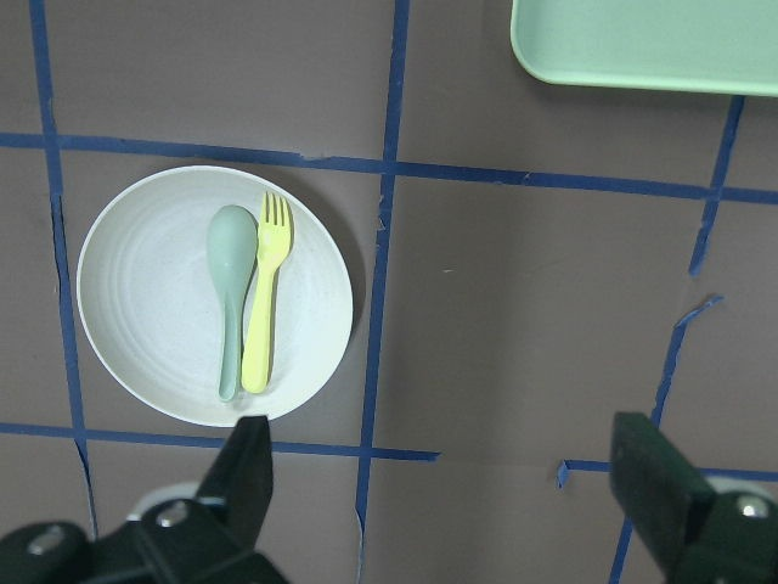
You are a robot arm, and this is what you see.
<question>How far is the plate at [150, 310] laterally from where the fingertips are?</question>
<answer>Looks like 0.208m to the left.</answer>
<question>How much distance separates the camera from the plate at [150, 310]?</question>
<answer>Roughly 0.436m.</answer>
